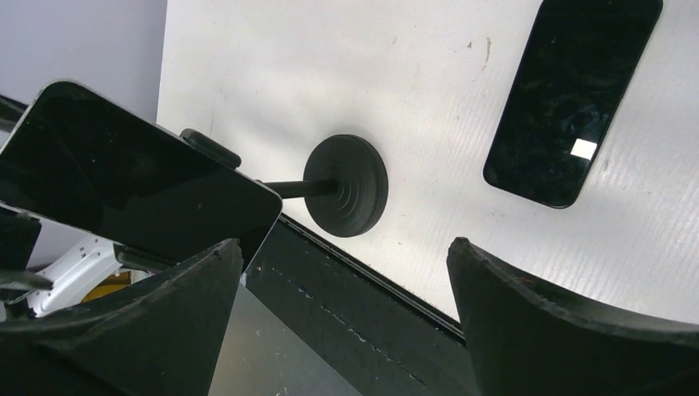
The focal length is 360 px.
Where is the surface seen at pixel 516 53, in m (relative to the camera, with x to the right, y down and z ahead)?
(0.140, -0.116, 0.278)

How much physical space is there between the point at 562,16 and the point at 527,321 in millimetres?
260

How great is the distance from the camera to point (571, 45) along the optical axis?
0.813 feet

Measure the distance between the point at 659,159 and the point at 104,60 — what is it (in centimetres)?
82.9

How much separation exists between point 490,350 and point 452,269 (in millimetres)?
43

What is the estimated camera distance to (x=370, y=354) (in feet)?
1.281

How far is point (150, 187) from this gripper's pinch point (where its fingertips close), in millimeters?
125

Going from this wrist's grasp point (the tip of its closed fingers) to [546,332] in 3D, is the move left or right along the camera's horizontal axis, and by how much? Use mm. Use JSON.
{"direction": "right", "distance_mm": 45}

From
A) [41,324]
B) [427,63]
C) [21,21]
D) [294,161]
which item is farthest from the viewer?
[21,21]

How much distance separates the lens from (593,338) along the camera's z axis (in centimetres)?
6.0

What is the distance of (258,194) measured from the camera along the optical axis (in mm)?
241

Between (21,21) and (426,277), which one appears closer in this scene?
(426,277)

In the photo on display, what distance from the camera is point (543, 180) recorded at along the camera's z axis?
0.265 metres

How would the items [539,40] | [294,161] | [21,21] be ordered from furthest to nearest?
[21,21] > [294,161] > [539,40]

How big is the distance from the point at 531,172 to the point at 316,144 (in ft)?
0.792

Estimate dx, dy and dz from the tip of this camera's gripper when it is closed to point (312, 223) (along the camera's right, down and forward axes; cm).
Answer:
(-3.6, 1.3, 29.3)

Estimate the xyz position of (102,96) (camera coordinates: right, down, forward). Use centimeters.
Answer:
(-12.1, -5.2, 18.0)

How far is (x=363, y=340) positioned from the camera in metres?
0.397

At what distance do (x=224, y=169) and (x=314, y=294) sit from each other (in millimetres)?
263

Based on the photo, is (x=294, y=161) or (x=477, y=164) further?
(x=294, y=161)

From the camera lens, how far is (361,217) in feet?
1.212

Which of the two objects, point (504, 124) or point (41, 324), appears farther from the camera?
point (504, 124)

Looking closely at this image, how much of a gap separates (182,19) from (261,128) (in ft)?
1.007

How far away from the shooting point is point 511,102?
277mm

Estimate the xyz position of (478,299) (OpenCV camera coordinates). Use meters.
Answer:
(0.044, 0.033, 0.114)

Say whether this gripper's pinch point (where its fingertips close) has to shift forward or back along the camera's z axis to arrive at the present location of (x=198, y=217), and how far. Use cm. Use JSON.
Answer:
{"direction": "forward", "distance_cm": 7.6}

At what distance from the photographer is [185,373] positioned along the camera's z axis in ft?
0.317
